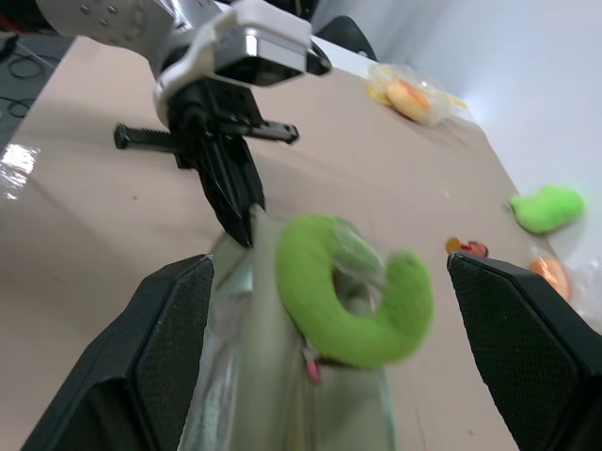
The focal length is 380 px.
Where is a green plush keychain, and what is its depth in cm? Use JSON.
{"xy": [557, 206], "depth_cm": 62.3}
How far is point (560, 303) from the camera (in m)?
0.071
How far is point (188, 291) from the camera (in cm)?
8.4
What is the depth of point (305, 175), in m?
0.480
